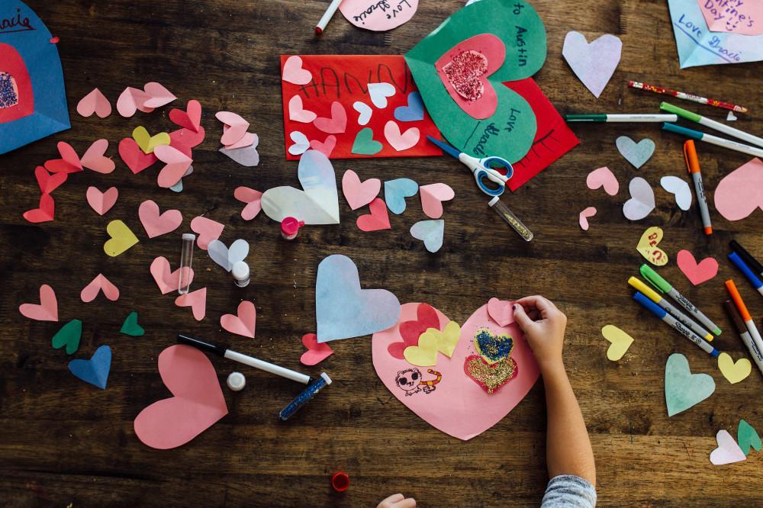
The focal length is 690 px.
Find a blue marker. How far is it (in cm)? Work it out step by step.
Position in the image: (675, 323)
Edges: (634, 293), (717, 355)
Size in pixels = sqrt((717 - 634)^2 + (355 - 293)^2) = 104 px
Actual size ≈ 13.9 cm
Distance = focal length * actual size / size in pixels = 690 * 13.9 / 104 = 92.2 cm
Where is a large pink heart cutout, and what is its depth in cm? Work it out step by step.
Position in the image: (454, 384)
Edges: (373, 361), (529, 390)
Size in pixels = sqrt((529 - 373)^2 + (390 - 361)^2) = 159 px
Actual size ≈ 20.3 cm
Distance = focal length * actual size / size in pixels = 690 * 20.3 / 159 = 88.1 cm
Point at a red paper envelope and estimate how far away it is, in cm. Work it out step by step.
Position in the image: (351, 91)
Edges: (282, 87), (438, 131)
Size in pixels = sqrt((438 - 282)^2 + (131 - 87)^2) = 162 px
Actual size ≈ 21.4 cm
Distance = focal length * actual size / size in pixels = 690 * 21.4 / 162 = 91.1 cm
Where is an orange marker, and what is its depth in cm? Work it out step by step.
Position in the image: (697, 184)
Edges: (687, 140), (709, 234)
Size in pixels = sqrt((709 - 687)^2 + (234 - 140)^2) = 97 px
Actual size ≈ 13.3 cm
Distance = focal length * actual size / size in pixels = 690 * 13.3 / 97 = 94.6 cm
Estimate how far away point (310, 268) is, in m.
0.883
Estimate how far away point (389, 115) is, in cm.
91.3
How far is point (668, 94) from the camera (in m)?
0.961
